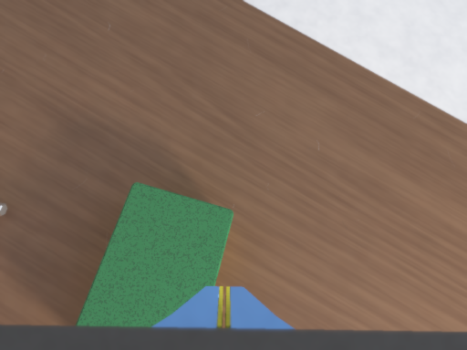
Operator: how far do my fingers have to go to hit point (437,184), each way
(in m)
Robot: right by 0.186, up by 0.021, forward by 0.159
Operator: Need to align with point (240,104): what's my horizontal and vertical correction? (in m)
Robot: right by 0.012, up by 0.091
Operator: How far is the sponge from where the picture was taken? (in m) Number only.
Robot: 0.176
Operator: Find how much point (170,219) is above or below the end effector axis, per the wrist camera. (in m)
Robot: up by 0.012
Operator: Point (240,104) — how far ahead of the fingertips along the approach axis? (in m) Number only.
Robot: 0.167
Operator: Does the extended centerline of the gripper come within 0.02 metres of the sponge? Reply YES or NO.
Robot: NO.
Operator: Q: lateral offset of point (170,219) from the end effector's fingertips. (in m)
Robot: left by 0.034
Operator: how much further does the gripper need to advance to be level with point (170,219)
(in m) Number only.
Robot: 0.078
